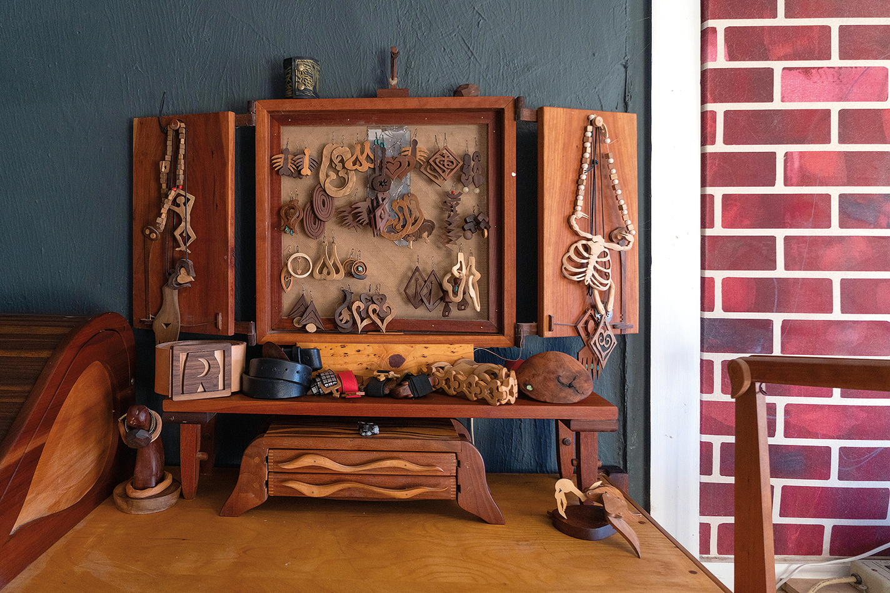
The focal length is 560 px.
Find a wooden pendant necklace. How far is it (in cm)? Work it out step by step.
Location: (595, 245)
Edges: (597, 115), (597, 374)
Span in pixels = 374 - 115 = 259 px
Actual span: about 38.7 cm
Distance from the camera = focal length * actual span / span in pixels = 560 * 38.7 / 259 = 83.7 cm
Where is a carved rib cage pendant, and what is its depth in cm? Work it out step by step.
Location: (588, 264)
Edges: (572, 243), (609, 287)
Span in pixels = sqrt((609 - 572)^2 + (287 - 243)^2) = 57 px
Actual span: about 8.6 cm
Distance from the camera = focal length * actual span / span in pixels = 560 * 8.6 / 57 = 84.5 cm
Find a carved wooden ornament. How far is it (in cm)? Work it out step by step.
Location: (554, 378)
Edges: (516, 372), (593, 385)
Span in pixels = sqrt((593 - 516)^2 + (385 - 372)^2) = 78 px
Actual span: about 10.4 cm
Distance from the camera = focal length * actual span / span in pixels = 560 * 10.4 / 78 = 74.7 cm
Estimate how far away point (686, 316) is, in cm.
86.8
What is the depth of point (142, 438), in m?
0.73
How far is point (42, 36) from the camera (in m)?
0.90
